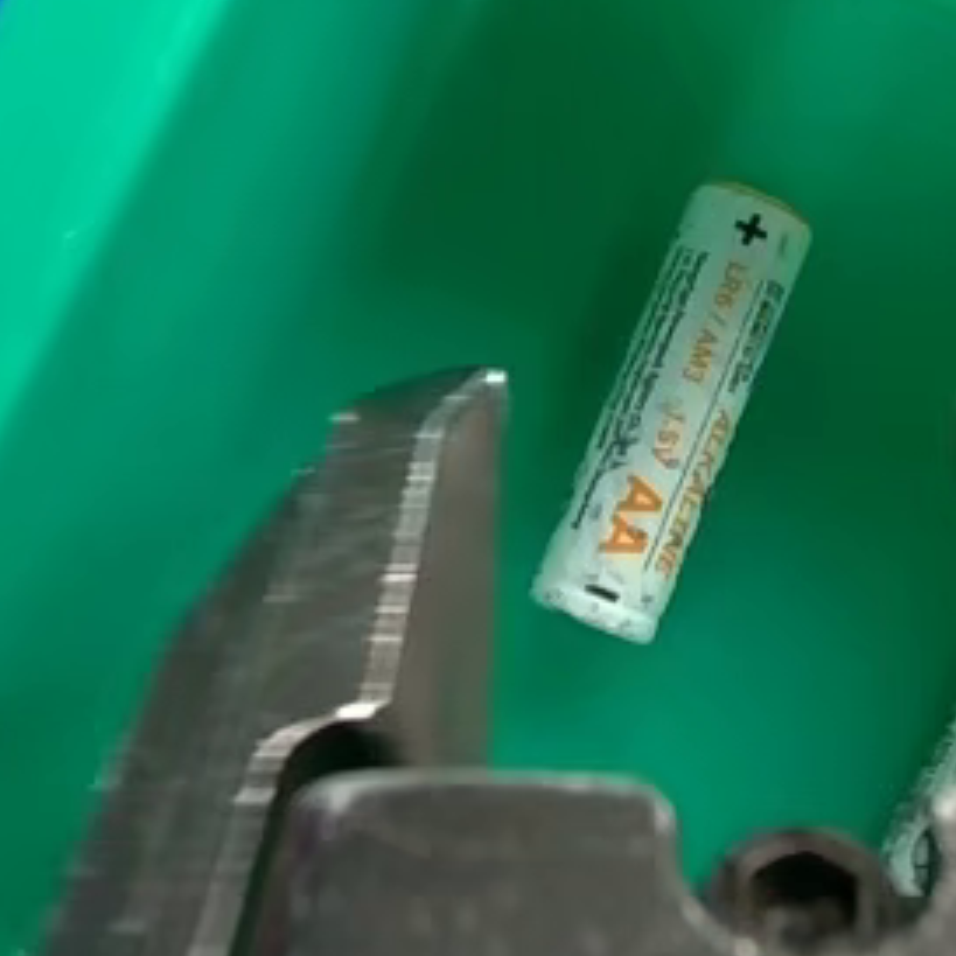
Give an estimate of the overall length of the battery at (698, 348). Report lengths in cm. 5.1 cm
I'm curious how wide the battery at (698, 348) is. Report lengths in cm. 1.4 cm
